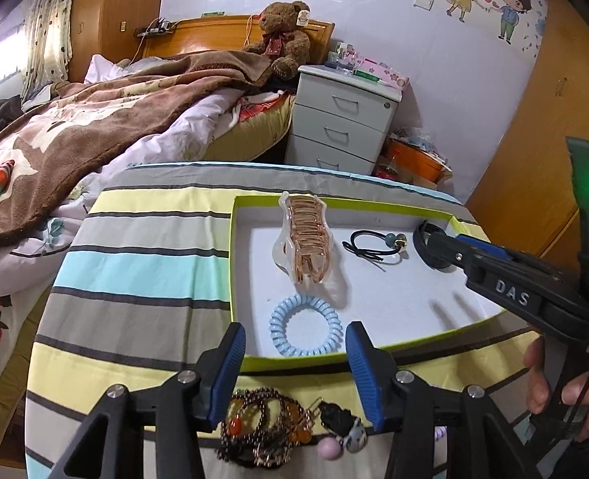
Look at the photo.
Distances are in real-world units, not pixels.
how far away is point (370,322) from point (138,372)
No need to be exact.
18 cm
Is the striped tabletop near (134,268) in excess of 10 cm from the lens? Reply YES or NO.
YES
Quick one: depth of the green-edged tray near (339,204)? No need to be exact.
25 cm
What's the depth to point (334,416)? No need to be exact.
13 cm
